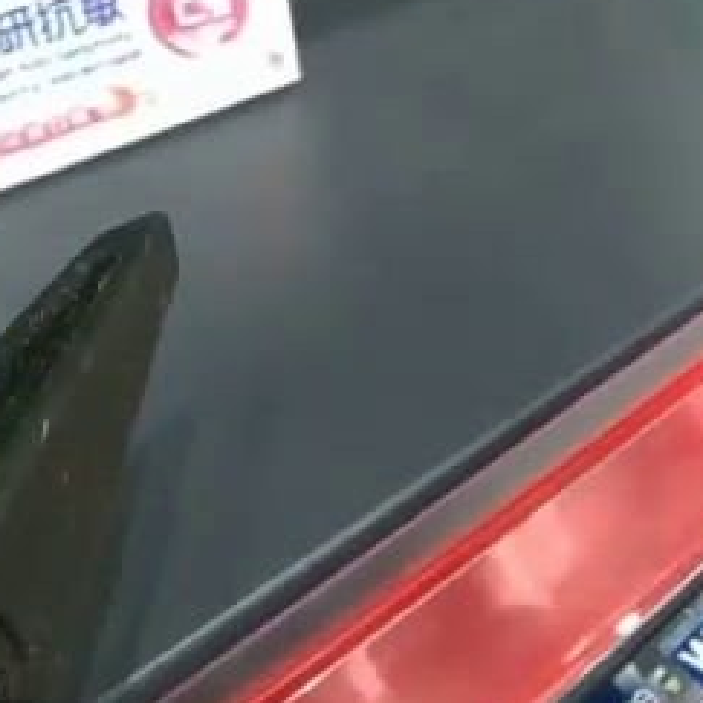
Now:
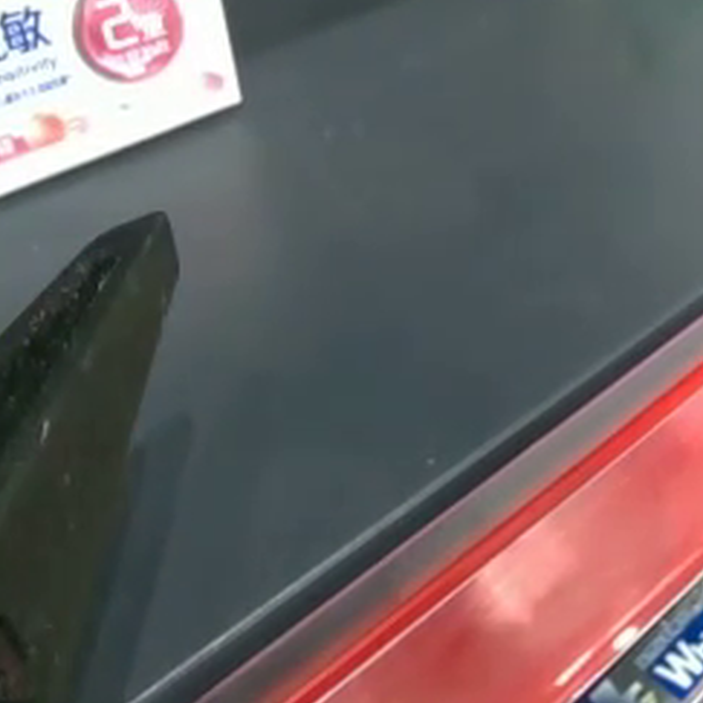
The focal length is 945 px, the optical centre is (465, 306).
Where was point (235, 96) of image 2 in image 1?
[294, 74]
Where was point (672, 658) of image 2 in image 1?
[696, 644]
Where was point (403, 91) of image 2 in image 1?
[456, 71]
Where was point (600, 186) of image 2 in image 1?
[647, 161]
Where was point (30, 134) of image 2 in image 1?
[103, 105]
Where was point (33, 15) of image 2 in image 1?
out of view
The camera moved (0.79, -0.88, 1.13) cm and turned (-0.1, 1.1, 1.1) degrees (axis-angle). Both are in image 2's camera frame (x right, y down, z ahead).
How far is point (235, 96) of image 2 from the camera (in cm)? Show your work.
In image 1: (294, 74)
Lens distortion: small
Without the rotation = (294, 74) rotated by (0.1, -1.1, -1.1) degrees = (271, 75)
Shift in x = 271 − 235 = 36 px
Pixels from centre = 271 − 465 = -194 px
Depth = (focal length × move right − pixels from centre × move ahead) ÷ shift = (945 × 0.79 − (-194) × 1.13) ÷ 36 = (746.55 − (-219.22)) ÷ 36 = 965.77 ÷ 36 = 26.8 cm
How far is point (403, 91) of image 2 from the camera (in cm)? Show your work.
In image 1: (456, 71)
Lens distortion: small
Without the rotation = (456, 71) rotated by (0.1, -1.1, -1.1) degrees = (433, 70)
Shift in x = 433 − 403 = 30 px
Pixels from centre = 433 − 465 = -32 px
Depth = (focal length × move right − pixels from centre × move ahead) ÷ shift = (945 × 0.79 − (-32) × 1.13) ÷ 30 = (746.55 − (-36.16)) ÷ 30 = 782.71 ÷ 30 = 26.1 cm
